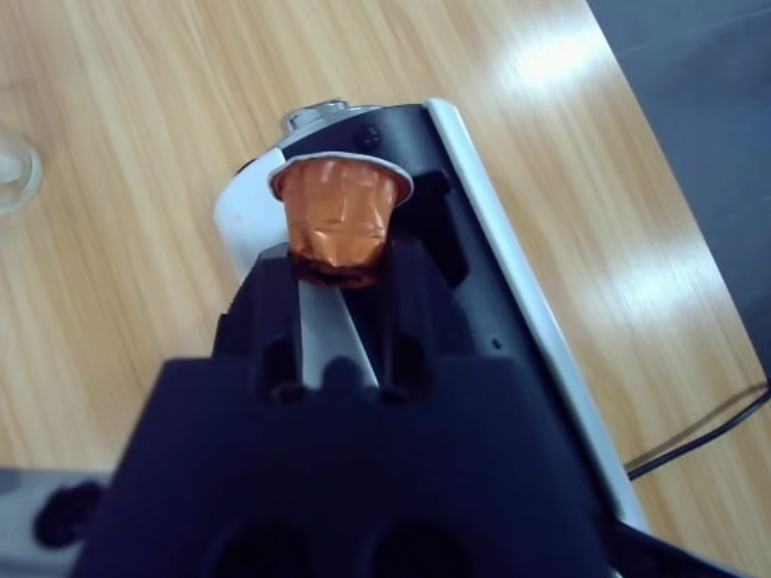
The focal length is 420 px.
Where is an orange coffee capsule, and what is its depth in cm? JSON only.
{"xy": [339, 195], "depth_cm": 10.4}
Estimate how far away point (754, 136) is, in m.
1.413
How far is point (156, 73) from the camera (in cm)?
33.8
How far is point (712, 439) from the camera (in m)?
0.366
